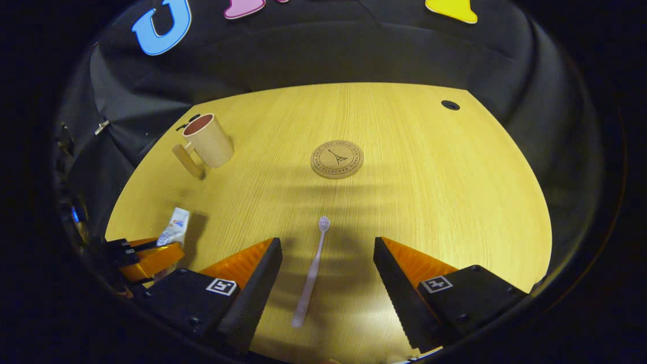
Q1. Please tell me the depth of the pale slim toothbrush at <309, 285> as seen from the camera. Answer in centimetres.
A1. Maybe 17.7 cm.

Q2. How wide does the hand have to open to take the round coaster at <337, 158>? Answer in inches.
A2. About 3.6 in across.

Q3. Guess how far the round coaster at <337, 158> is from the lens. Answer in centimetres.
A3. About 32.4 cm.

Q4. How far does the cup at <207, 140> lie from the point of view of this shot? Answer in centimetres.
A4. That's 30.5 cm.

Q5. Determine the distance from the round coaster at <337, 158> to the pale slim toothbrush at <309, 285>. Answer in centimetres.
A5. 23.5 cm

